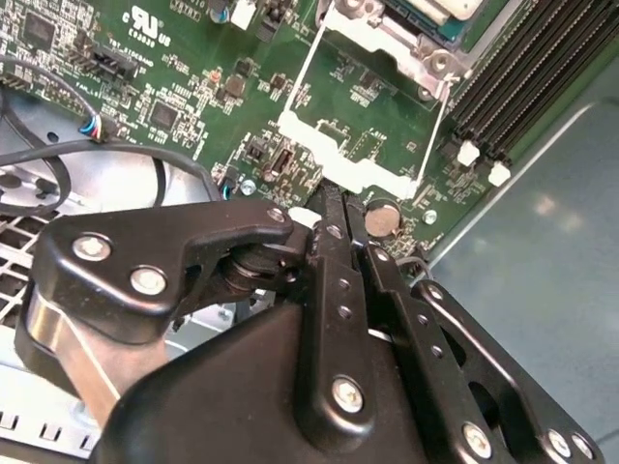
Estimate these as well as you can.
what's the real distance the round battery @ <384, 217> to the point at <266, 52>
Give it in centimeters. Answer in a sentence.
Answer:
The direct distance between the round battery @ <384, 217> and the point at <266, 52> works out to 10.1 cm.
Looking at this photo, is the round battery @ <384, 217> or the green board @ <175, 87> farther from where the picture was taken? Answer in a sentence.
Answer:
Between the round battery @ <384, 217> and the green board @ <175, 87>, the more distant from the lens is the round battery.
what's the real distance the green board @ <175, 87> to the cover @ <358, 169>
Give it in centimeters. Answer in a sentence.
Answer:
Measured point to point, the green board @ <175, 87> and the cover @ <358, 169> are 9.5 cm apart.
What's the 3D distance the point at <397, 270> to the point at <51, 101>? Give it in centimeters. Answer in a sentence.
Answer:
Between the point at <397, 270> and the point at <51, 101>, the distance is 17.4 cm.
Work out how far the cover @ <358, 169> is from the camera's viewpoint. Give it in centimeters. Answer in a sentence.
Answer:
The z-distance from the camera to the cover @ <358, 169> is 14.5 cm.
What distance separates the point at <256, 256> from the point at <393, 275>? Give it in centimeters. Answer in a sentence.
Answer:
The vector from the point at <256, 256> to the point at <393, 275> has a length of 4.2 cm.
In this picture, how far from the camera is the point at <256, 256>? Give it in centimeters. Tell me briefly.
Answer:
The point at <256, 256> sits 11.2 cm from the camera.
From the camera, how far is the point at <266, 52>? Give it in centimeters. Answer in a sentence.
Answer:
The distance between the lens and the point at <266, 52> is 16.7 cm.
